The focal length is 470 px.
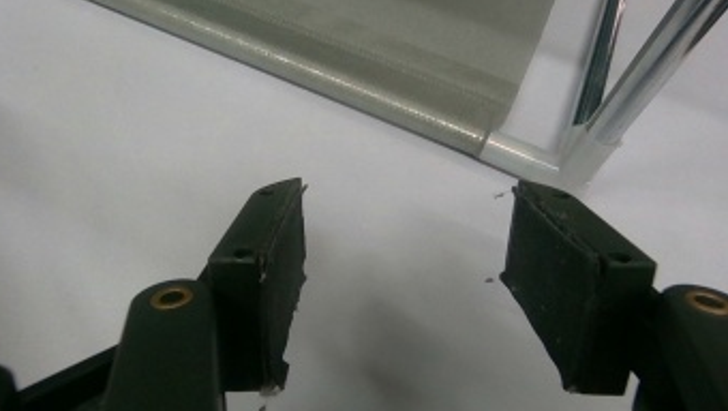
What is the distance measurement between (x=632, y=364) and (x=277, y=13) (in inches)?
7.06

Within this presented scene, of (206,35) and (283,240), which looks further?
(206,35)

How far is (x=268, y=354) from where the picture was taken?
7.3 centimetres

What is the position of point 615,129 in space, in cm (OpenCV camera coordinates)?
(7.3, -2.2, 13.5)

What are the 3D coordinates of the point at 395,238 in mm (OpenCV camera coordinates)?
(9, 10, 142)

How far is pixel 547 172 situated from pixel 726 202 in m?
0.07

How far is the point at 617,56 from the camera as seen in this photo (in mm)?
209

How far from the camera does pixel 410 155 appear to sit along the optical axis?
0.16 metres

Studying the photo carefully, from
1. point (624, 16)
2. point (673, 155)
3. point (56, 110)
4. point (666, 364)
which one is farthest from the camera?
point (624, 16)

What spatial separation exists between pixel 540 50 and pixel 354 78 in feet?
0.30

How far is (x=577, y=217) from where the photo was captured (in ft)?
0.28

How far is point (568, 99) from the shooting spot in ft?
0.61

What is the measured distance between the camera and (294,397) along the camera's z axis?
11.4 centimetres

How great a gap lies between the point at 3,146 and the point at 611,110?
18.5 cm

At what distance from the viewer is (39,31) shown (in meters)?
0.18

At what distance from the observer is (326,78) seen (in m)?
0.17

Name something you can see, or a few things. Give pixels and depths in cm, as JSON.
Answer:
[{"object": "two-shelf metal-framed rack", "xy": [337, 37], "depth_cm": 18.9}]
